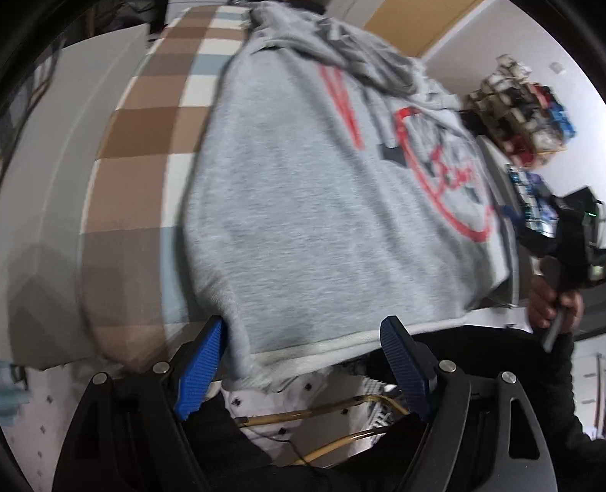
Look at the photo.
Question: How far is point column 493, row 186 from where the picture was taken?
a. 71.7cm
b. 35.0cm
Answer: b. 35.0cm

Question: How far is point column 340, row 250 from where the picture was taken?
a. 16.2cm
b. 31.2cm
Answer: a. 16.2cm

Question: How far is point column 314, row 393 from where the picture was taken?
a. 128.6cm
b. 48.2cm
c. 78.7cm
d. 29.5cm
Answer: b. 48.2cm

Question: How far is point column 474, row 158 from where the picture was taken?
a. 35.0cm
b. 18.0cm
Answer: a. 35.0cm

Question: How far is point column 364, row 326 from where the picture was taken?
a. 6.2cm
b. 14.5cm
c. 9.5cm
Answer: b. 14.5cm

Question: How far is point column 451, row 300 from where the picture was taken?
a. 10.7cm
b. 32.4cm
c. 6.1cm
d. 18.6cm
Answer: d. 18.6cm

